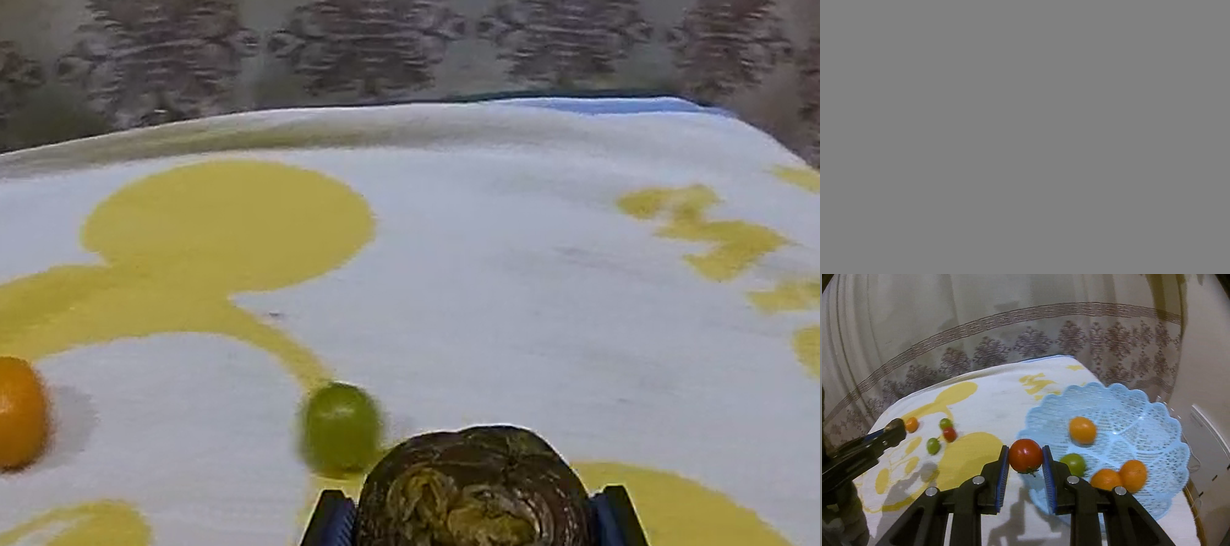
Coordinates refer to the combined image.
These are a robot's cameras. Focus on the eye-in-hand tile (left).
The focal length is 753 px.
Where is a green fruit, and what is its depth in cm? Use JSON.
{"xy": [338, 425], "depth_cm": 25.2}
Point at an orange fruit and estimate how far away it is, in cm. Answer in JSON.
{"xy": [2, 413], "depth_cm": 22.9}
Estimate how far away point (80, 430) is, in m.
0.258
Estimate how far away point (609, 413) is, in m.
0.292
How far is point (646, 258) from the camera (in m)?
0.365
